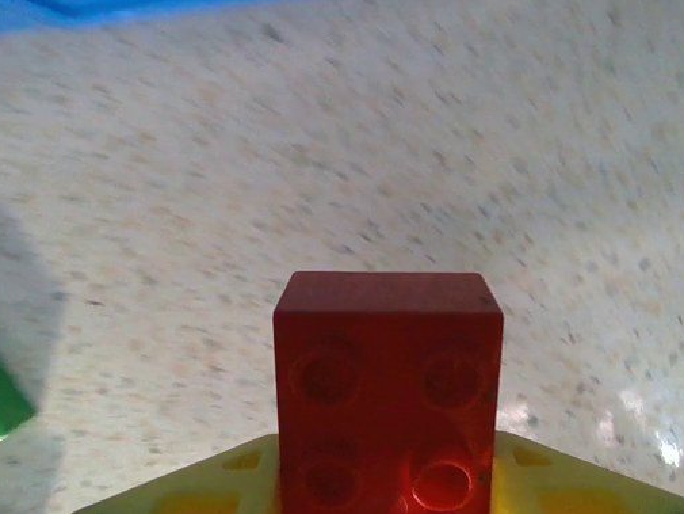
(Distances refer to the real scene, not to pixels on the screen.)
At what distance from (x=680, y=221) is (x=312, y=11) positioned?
0.126m

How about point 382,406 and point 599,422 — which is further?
point 599,422

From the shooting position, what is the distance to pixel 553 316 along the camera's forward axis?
0.159 metres

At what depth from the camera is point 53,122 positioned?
17.5 cm

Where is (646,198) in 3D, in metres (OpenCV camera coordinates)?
(0.090, -0.017, 0.150)

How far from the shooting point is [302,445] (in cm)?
7.9

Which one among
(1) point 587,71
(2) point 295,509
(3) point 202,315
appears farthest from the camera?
(3) point 202,315

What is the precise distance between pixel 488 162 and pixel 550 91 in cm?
2.7

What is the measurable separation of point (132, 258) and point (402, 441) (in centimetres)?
12.9

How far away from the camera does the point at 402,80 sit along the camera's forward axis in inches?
6.18

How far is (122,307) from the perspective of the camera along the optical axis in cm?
18.0

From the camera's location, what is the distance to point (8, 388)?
0.186 metres

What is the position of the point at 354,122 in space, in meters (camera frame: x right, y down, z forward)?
(0.004, -0.040, 0.161)

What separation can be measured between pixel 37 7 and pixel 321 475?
0.487ft

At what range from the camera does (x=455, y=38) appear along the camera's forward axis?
153 millimetres

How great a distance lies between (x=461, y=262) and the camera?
161mm

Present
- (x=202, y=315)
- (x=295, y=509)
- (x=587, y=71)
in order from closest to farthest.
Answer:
(x=295, y=509), (x=587, y=71), (x=202, y=315)

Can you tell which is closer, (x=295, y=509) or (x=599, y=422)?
(x=295, y=509)

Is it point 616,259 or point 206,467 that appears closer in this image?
point 206,467

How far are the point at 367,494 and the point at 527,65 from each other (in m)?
0.126

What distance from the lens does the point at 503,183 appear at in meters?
0.156

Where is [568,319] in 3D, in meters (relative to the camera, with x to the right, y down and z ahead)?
(0.070, 0.019, 0.158)

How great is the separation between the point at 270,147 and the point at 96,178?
0.058 m
